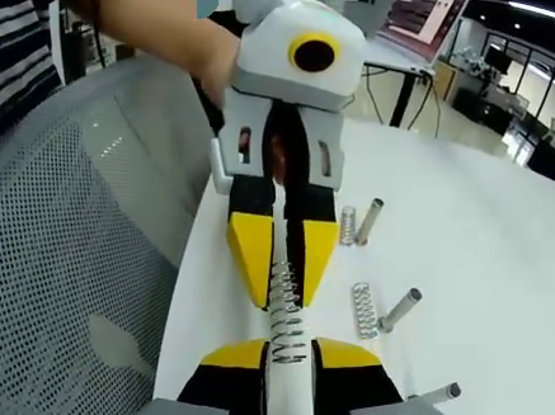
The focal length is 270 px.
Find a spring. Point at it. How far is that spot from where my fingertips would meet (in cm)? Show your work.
Where the fingertips would meet: pixel (288, 348), depth: about 12.5 cm
Spring: pixel (286, 314), depth: about 12.7 cm
Ahead = object depth - fingertip depth = 12.7 - 12.5 = 0.2 cm
Right of the fingertips: about -0.1 cm
Down from the fingertips: about -1.9 cm
Straight-line distance = sqrt(ahead^2 + right^2 + down^2) = sqrt(0.2^2 + (-0.1)^2 + (-1.9)^2) = 1.9 cm
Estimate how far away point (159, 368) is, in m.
0.17
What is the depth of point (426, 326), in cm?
21.7
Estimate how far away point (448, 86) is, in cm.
347.7
